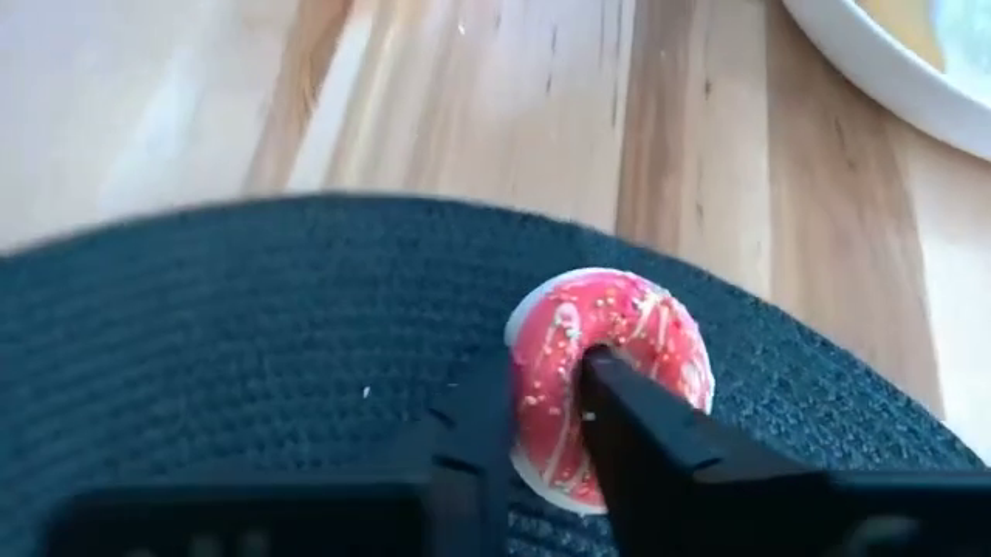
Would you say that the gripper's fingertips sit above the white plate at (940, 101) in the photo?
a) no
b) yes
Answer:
a) no
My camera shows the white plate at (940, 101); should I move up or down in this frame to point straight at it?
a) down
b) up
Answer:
b) up
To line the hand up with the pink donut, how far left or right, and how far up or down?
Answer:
0.3 inches to the right and 0.6 inches up
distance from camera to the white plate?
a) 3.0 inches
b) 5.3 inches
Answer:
b) 5.3 inches
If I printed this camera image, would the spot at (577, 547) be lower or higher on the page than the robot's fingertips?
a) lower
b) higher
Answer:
a) lower
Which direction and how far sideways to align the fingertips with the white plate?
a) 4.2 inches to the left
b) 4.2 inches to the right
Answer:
b) 4.2 inches to the right
